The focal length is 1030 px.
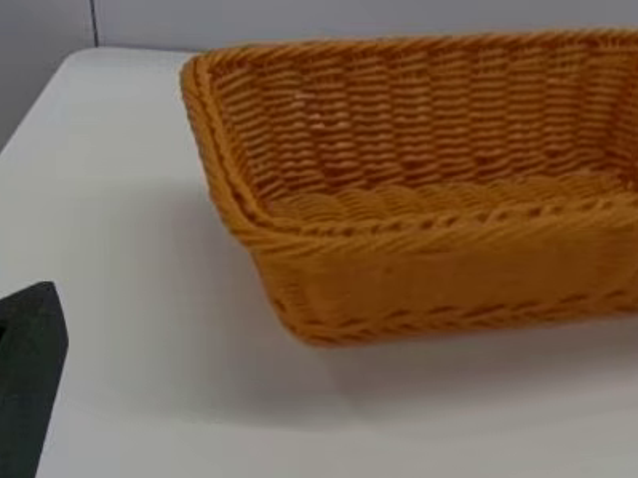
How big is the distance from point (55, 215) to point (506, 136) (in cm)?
26.8

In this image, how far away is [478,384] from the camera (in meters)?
0.483

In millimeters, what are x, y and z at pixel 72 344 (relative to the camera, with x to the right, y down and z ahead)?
(-117, 51, 500)

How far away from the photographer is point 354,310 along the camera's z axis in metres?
0.473

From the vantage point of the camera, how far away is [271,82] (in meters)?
0.580

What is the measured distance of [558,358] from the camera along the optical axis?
0.500 metres

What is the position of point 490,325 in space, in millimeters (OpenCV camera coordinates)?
(86, 44, 511)

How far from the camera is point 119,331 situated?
0.509 meters

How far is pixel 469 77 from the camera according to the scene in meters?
0.609

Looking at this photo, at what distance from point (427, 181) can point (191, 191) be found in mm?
142

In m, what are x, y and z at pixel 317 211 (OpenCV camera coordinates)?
(0.000, -0.014, 0.599)

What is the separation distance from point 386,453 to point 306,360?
0.231 ft

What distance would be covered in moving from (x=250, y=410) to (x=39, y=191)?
8.87 inches

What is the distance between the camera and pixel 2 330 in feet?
0.364

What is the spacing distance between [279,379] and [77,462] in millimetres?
100

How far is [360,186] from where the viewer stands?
621mm

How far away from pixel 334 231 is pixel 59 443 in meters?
0.149

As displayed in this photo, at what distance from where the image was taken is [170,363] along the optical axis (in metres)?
0.489
